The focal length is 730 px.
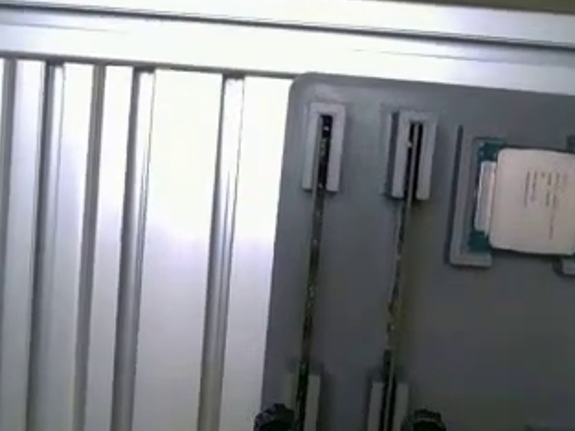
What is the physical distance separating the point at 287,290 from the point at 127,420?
95 mm

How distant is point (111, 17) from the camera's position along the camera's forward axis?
0.317m

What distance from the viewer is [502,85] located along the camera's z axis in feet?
1.018

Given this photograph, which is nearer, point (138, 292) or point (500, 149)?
point (500, 149)

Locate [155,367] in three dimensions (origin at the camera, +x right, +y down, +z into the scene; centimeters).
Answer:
(-5.9, 6.8, 32.3)

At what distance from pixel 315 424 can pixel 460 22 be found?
0.181 metres

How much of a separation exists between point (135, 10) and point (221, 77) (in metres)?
0.047

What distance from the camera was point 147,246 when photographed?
1.051 feet

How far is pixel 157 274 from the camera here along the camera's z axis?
0.321 meters

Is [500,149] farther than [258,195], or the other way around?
[258,195]

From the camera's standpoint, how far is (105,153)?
0.319m

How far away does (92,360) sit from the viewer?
0.323m

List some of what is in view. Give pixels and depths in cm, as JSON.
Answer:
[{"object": "processor", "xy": [537, 200], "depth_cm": 29.4}, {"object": "grey tray", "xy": [509, 360], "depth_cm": 31.1}, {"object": "ram", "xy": [397, 305], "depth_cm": 30.7}]

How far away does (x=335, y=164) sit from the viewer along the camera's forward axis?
0.938 ft

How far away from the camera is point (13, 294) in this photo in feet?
1.056

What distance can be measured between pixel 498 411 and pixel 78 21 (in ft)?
0.824

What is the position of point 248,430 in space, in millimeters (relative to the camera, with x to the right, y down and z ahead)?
(-17, 97, 324)
